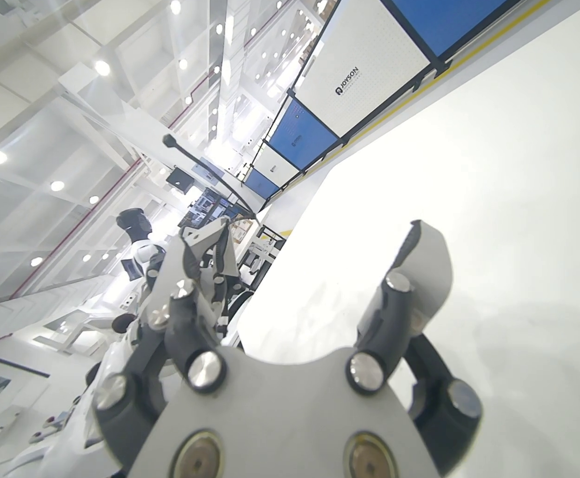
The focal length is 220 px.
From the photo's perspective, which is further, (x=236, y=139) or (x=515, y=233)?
(x=236, y=139)

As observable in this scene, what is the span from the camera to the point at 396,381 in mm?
180

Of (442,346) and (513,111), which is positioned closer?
(442,346)

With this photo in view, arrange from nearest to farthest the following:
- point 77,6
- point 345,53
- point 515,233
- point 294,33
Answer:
point 515,233, point 345,53, point 77,6, point 294,33

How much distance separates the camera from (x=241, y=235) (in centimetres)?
182.2

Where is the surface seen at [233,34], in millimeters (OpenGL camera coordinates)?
(-1670, 6192, -5907)

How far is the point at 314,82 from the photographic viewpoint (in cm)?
235.7

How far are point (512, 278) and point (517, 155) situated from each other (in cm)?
13.1

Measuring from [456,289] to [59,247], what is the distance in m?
8.525

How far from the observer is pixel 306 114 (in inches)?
109.38

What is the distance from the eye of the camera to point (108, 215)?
6.258 meters

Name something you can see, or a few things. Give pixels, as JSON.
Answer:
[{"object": "zip tie", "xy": [203, 167]}]

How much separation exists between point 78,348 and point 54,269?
7.735 feet

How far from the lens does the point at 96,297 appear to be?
656.7cm

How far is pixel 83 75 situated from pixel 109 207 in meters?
3.398

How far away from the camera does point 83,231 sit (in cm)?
595.3

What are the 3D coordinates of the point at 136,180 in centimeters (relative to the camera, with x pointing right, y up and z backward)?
(-475.0, 184.9, -641.2)

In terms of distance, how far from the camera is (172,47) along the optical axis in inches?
203.63
